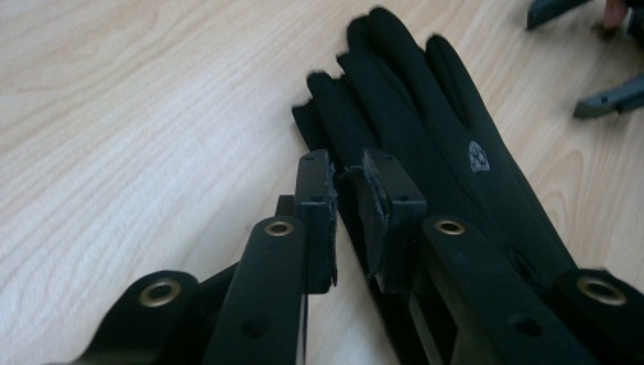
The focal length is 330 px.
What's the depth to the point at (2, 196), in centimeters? 13.3 cm
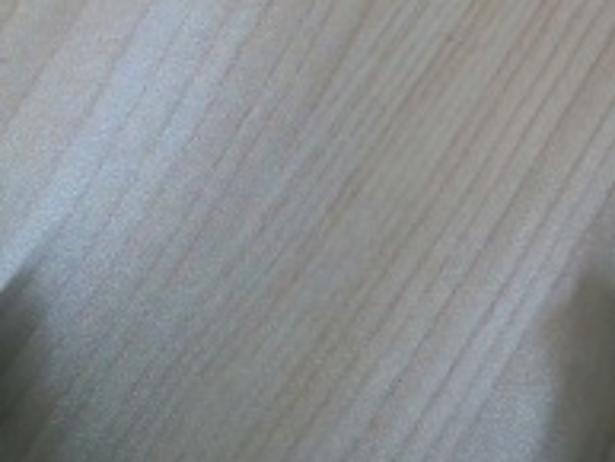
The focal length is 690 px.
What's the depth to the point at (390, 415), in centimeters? 9.2 cm
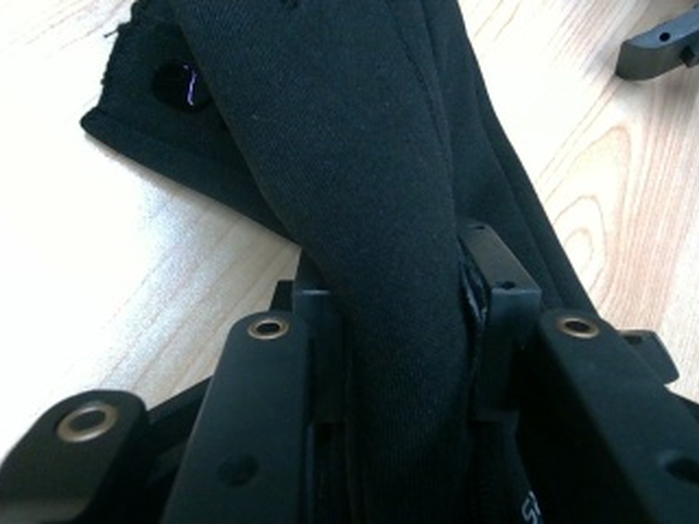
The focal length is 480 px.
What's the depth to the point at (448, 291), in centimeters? 8.2 cm
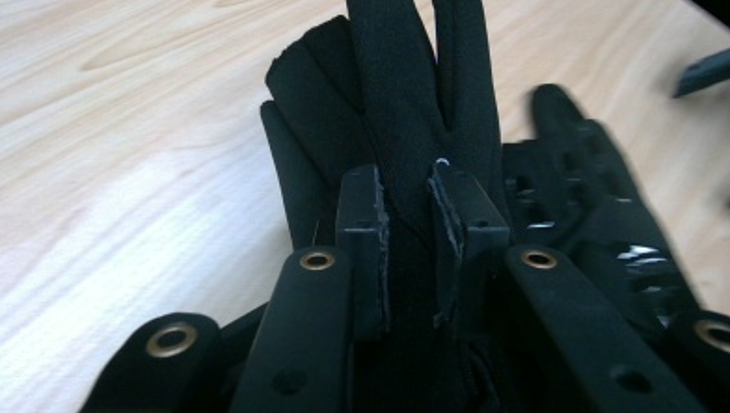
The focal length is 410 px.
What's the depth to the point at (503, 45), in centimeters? 25.6 cm
